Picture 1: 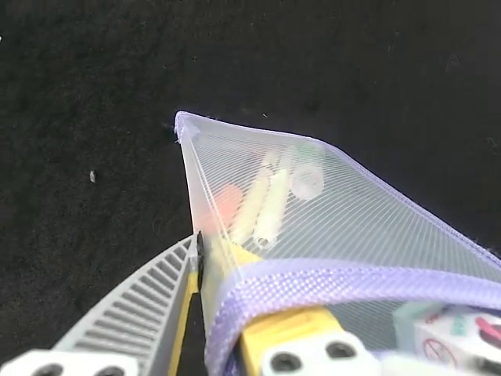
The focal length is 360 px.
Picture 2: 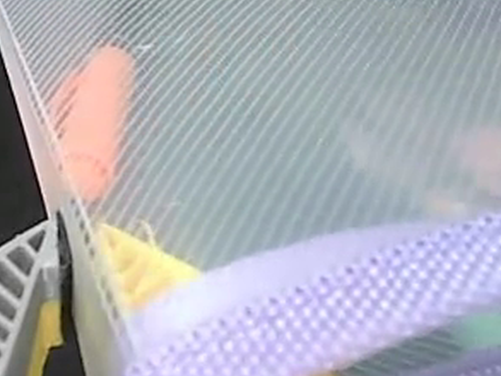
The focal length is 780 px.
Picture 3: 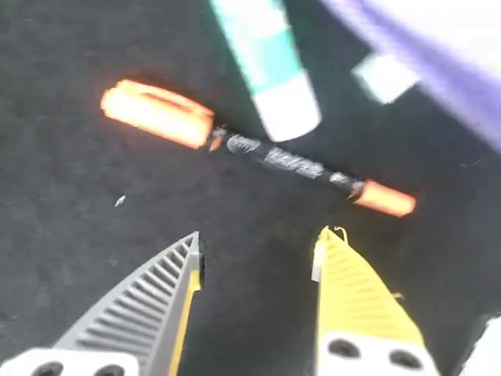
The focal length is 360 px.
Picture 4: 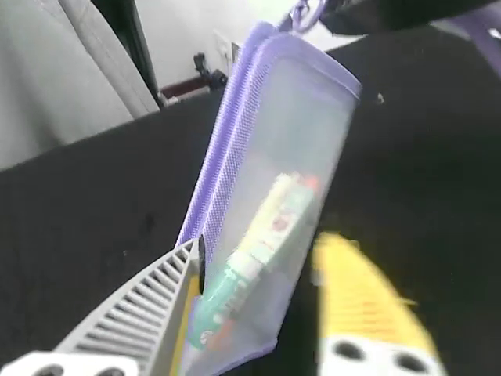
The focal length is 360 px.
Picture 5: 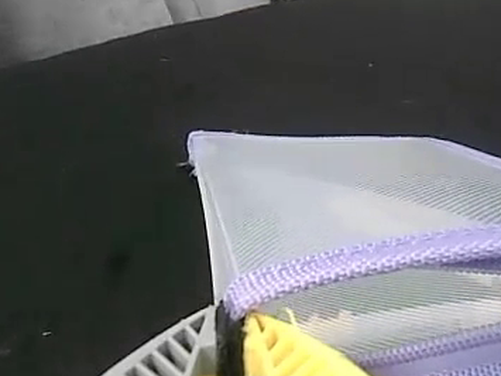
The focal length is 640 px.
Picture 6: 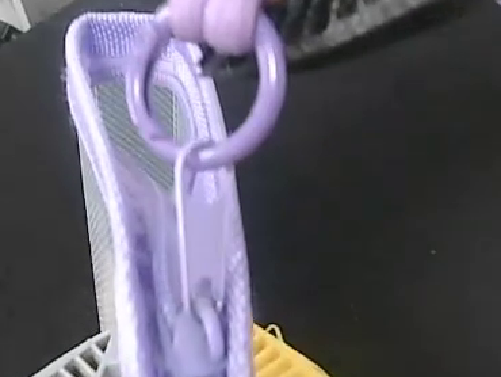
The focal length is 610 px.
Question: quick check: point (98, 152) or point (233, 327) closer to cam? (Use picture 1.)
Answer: point (233, 327)

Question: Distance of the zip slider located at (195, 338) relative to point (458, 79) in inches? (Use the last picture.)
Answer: 14.7

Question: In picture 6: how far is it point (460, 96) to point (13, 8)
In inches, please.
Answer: 50.4

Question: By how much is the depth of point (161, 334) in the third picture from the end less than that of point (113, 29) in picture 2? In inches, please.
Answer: 4.7

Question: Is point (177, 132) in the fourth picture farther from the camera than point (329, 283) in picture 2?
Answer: yes

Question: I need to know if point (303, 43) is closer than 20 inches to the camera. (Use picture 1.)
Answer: yes

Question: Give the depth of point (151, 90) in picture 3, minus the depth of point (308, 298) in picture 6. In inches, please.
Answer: -7.1

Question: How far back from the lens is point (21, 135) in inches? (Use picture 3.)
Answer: 6.3

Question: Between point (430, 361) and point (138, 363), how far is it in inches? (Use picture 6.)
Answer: 8.7

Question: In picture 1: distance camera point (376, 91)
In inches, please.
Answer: 12.2

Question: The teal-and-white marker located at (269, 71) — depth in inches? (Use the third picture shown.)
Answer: 5.7

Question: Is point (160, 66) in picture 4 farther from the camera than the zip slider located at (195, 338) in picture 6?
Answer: yes

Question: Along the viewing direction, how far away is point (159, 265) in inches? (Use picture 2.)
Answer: 4.2

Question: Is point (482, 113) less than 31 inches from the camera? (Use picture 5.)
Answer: yes

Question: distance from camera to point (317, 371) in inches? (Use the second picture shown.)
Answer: 3.6

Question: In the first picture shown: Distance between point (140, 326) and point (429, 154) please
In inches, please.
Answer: 12.0

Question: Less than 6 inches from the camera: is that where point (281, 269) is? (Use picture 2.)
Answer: yes

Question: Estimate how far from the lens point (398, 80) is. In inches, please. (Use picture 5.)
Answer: 15.5

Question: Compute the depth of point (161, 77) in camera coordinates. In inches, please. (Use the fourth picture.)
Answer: 65.3

